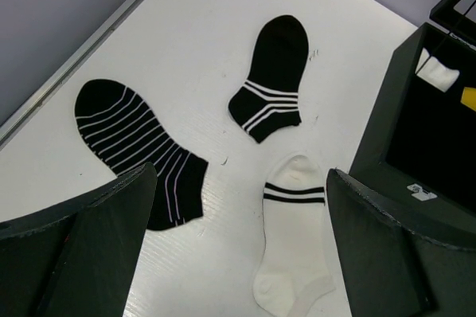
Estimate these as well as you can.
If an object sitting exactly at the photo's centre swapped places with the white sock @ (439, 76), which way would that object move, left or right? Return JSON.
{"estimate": "right"}
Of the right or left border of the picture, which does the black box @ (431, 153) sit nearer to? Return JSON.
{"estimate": "right"}
